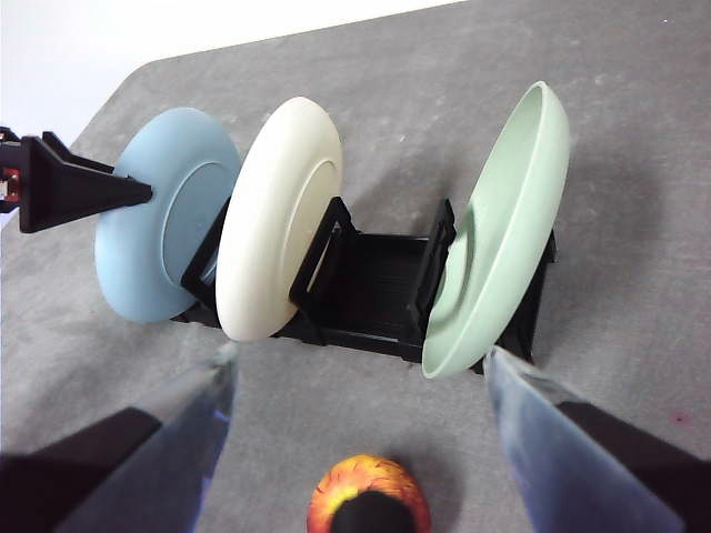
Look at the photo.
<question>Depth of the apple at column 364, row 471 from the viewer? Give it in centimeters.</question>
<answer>I'd estimate 30.4 centimeters.</answer>
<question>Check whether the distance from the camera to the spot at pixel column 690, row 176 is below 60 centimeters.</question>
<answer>yep</answer>
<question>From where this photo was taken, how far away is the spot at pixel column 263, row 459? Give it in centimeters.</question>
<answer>Roughly 40.4 centimeters.</answer>
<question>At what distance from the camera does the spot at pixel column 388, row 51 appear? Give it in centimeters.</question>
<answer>Estimated at 68.2 centimeters.</answer>
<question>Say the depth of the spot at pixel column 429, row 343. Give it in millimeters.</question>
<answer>It's 375 millimeters away.</answer>
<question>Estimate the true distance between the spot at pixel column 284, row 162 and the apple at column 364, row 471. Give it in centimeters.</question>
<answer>About 19.8 centimeters apart.</answer>
